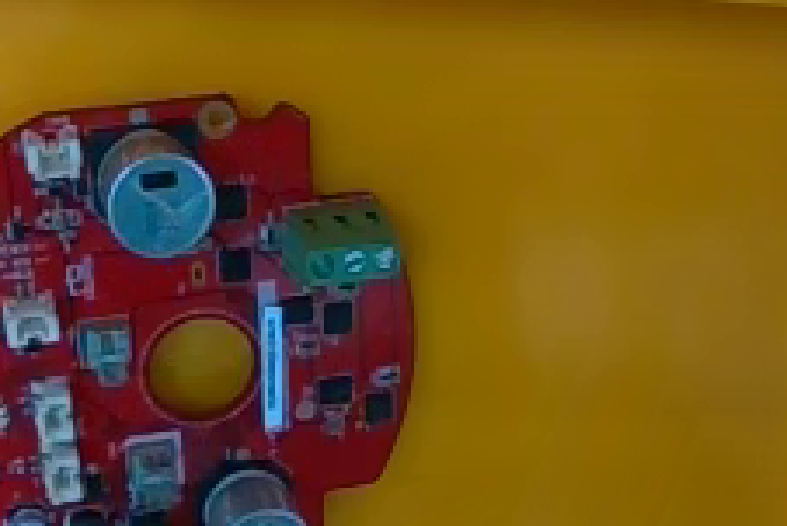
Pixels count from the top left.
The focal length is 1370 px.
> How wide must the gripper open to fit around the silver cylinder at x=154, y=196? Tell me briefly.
Best guess: 1.7 cm.
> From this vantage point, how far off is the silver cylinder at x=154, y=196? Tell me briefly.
Somewhere near 19.8 cm.
